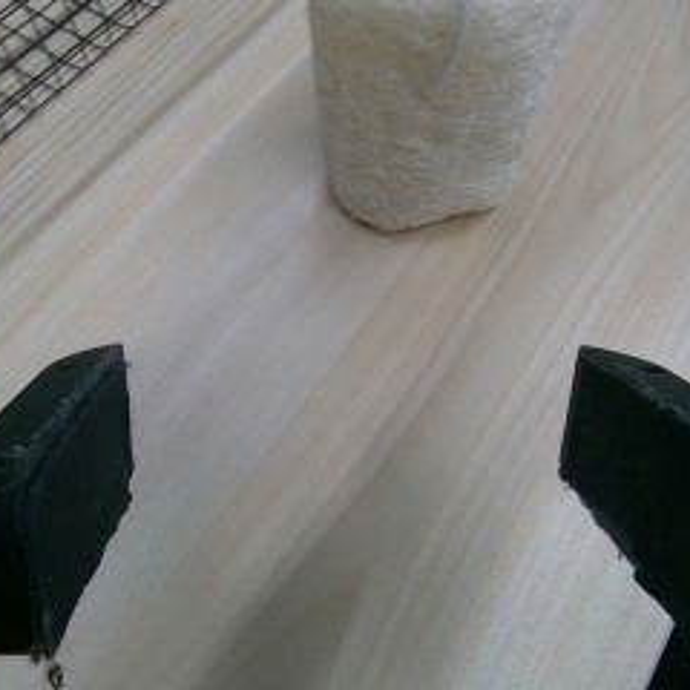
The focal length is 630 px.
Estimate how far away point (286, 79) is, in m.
0.227
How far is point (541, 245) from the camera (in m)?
0.195
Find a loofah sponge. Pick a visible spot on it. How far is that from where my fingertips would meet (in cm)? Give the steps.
Where the fingertips would meet: pixel (346, 386), depth ≈ 11.4 cm
Loofah sponge: pixel (429, 64), depth ≈ 13.5 cm
Forward = object depth − fingertip depth = 13.5 − 11.4 = 2.1 cm
Right of the fingertips ≈ 2.0 cm
Down from the fingertips ≈ -6.8 cm
Distance = √(forward² + right² + down²) = √(2.1² + 2.0² + (-6.8)²) = 7.4 cm
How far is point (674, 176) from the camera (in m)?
0.205
